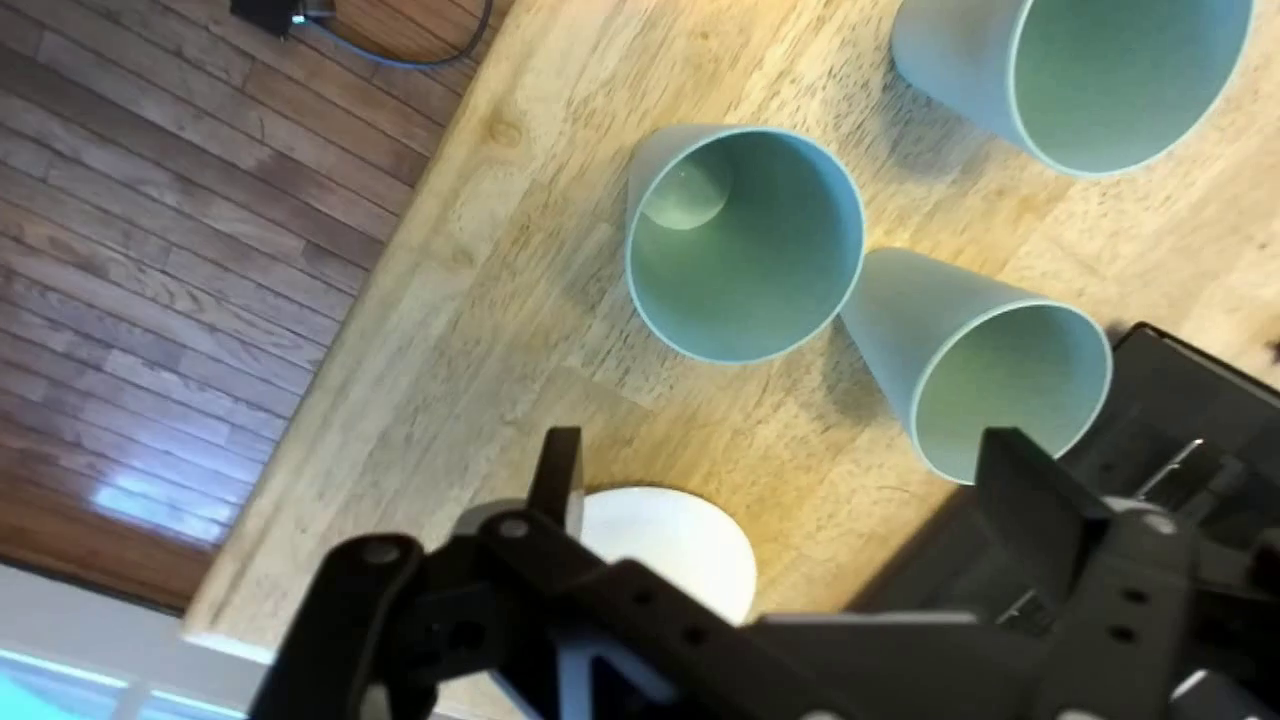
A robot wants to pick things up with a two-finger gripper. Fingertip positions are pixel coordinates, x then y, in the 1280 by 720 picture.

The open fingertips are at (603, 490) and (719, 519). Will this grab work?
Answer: No

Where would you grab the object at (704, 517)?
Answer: [[679, 576], [744, 510]]

